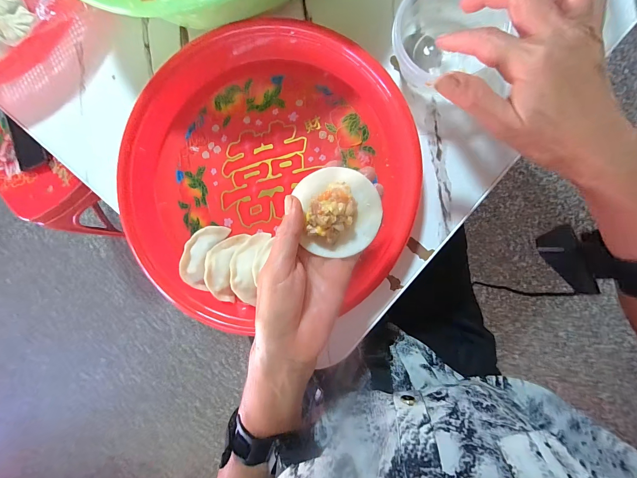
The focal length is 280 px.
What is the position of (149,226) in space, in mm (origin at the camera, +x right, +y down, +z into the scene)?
(-195, -15, 328)

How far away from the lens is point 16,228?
1.161 m

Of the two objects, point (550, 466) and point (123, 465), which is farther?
point (123, 465)

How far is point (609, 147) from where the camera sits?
190mm

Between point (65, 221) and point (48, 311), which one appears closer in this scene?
point (65, 221)

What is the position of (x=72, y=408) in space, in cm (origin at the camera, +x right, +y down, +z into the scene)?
(-101.9, 70.2, 117.7)

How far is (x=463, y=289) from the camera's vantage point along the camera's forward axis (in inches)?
18.44

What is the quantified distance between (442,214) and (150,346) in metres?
1.164

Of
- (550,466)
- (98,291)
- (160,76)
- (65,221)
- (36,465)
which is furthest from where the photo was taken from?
(36,465)

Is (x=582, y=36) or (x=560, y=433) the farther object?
(x=560, y=433)

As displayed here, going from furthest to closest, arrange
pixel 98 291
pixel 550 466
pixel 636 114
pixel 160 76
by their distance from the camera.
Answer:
pixel 98 291, pixel 636 114, pixel 160 76, pixel 550 466

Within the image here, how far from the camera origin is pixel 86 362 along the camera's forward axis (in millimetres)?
1111

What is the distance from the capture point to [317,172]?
0.771 feet

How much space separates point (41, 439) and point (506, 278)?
6.383 ft

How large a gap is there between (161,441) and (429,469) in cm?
121.5

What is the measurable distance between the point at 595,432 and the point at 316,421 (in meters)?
0.227

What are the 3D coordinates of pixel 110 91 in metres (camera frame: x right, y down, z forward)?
(-0.253, -0.180, 0.345)

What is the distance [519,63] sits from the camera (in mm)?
190

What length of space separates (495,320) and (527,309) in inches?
3.86

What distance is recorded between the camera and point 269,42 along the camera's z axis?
0.300 metres

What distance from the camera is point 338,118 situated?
1.008ft

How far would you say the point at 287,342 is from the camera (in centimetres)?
21.1

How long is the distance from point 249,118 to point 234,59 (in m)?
0.062
